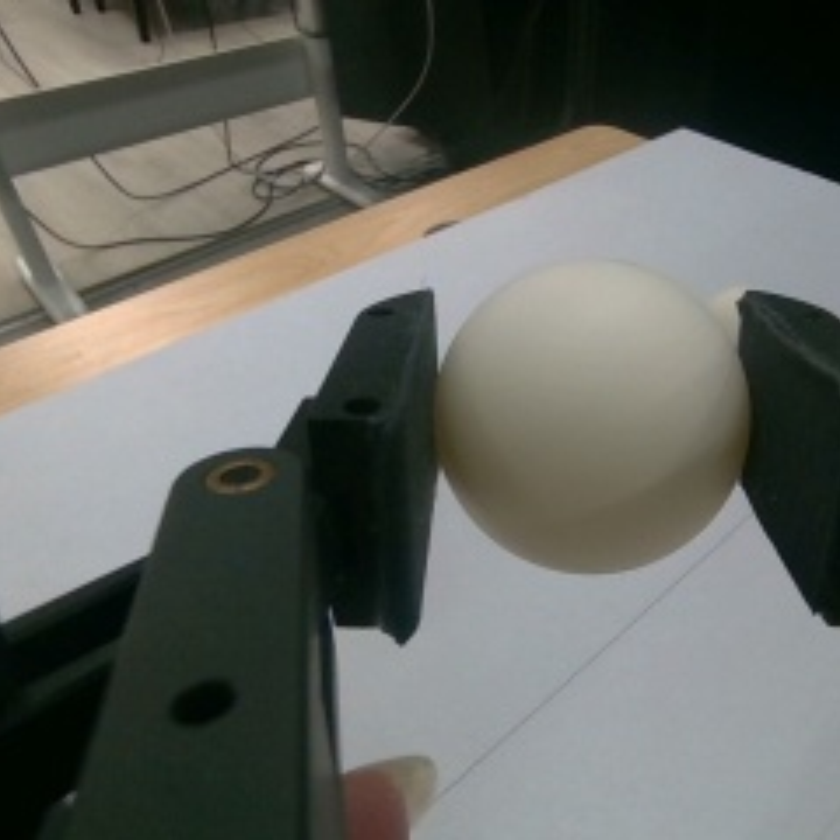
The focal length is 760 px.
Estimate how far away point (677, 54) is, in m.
1.50
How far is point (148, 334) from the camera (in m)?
0.47
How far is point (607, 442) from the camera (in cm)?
9.9
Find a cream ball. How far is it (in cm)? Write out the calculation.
Location: (593, 400)
Edge pixels: (591, 264), (591, 572)
Apparent size = 572 − 264 = 308 px
True size ≈ 4.4 cm
Distance from the camera = focal length × true size / apparent size = 760 × 4.4 / 308 = 10.9 cm
